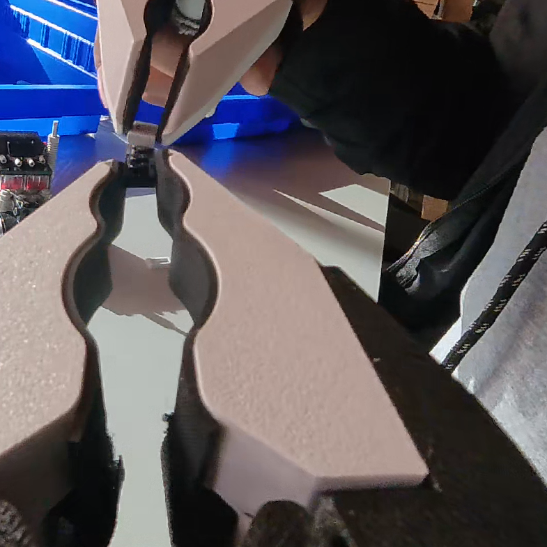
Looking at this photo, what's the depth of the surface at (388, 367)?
3.4 inches.
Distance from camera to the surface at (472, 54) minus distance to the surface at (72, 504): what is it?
6.7 inches.
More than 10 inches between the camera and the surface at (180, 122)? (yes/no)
No.
